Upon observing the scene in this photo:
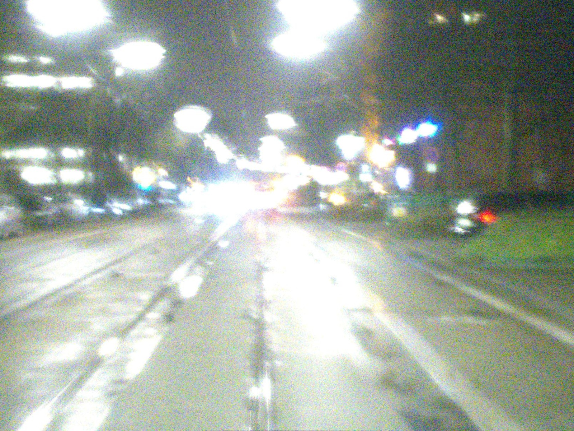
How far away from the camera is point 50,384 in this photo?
9.54m

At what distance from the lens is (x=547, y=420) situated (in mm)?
8283

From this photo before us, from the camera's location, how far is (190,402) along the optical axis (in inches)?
340

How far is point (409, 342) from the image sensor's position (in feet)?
40.5

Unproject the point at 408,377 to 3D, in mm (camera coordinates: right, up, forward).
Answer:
(995, -1313, 10056)

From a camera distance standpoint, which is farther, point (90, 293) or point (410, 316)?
point (90, 293)

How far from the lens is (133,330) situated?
13.1 m

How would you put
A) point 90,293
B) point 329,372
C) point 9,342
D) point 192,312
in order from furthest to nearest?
point 90,293 → point 192,312 → point 9,342 → point 329,372

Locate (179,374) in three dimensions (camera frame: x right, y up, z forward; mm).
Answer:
(-858, -1259, 9830)

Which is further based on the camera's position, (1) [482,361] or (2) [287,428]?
(1) [482,361]

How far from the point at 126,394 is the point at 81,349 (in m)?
2.45

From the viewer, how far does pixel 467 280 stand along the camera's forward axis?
2085 cm

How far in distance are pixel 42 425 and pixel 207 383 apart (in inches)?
75.0

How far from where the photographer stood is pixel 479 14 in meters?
39.4

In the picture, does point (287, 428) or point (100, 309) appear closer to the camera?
point (287, 428)

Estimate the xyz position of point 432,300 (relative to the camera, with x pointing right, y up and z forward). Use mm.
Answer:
(1987, -1144, 16797)

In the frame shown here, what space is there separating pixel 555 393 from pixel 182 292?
910 cm

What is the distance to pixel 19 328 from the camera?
43.8 ft

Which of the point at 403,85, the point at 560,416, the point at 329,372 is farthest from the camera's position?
the point at 403,85

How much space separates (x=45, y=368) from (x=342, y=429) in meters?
3.49

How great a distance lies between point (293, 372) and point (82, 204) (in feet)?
165

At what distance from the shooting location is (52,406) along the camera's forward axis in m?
8.60

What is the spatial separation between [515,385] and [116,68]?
180 feet
